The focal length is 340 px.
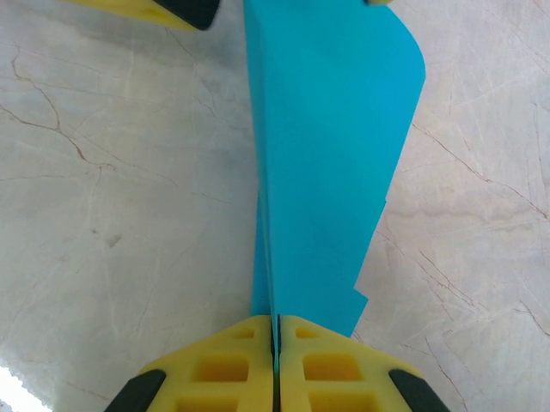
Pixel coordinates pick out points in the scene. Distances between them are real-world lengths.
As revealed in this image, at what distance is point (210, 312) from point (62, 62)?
0.09m

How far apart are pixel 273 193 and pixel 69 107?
0.227ft

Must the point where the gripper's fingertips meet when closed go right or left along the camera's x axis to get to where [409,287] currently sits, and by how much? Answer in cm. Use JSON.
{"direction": "right", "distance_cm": 5.1}

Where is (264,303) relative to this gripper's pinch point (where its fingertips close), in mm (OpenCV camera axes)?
(-4, -4, 16)

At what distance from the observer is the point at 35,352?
8.8 centimetres

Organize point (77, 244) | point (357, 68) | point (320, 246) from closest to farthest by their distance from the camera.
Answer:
point (77, 244) → point (320, 246) → point (357, 68)

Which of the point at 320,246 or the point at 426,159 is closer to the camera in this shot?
the point at 320,246

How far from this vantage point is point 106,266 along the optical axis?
0.320 ft

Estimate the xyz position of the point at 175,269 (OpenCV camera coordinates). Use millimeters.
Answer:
(-29, 19, 103)

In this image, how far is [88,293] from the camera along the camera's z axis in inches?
3.73

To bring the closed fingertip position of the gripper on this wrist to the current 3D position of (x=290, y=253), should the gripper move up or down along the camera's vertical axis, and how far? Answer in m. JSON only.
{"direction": "up", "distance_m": 0.020}

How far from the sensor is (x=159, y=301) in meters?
0.10

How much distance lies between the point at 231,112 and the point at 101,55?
0.148ft

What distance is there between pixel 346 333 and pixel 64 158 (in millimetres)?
105

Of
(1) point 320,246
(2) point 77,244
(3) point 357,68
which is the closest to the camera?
(2) point 77,244

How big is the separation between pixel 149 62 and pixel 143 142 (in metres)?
0.03

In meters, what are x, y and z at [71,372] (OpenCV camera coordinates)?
(-0.054, 0.044, 0.090)

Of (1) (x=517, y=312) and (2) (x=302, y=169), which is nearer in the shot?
(2) (x=302, y=169)

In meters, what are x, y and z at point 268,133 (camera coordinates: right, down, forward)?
(-0.001, -0.026, 0.121)

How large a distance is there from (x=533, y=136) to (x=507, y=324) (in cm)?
9.3

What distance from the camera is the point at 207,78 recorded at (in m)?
0.12

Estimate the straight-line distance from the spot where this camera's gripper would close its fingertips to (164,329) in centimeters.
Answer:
3.3

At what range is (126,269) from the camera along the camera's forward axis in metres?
0.10

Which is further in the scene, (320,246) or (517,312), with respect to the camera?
(517,312)

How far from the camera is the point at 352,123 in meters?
0.13

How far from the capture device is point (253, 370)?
0.06 meters

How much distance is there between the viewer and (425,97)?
148 mm
